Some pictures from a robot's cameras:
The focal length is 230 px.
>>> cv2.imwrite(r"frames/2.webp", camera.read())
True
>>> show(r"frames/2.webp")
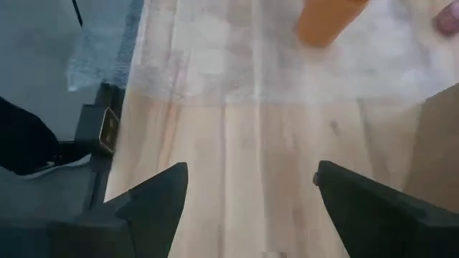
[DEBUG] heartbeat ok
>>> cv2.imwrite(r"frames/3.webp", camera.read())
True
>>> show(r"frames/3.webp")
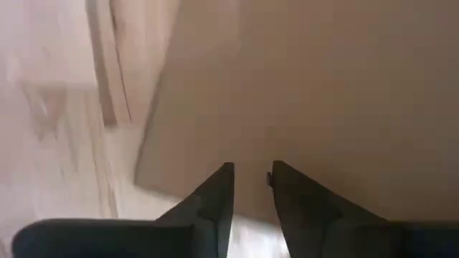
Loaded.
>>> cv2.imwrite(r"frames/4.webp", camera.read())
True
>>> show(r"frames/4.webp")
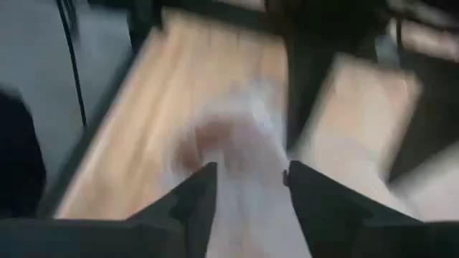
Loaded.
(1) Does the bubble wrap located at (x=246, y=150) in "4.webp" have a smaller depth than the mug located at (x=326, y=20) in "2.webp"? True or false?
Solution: true
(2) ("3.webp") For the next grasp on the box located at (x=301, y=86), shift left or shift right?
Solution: right
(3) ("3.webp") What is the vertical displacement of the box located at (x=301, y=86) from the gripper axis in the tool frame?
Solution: 4 cm up
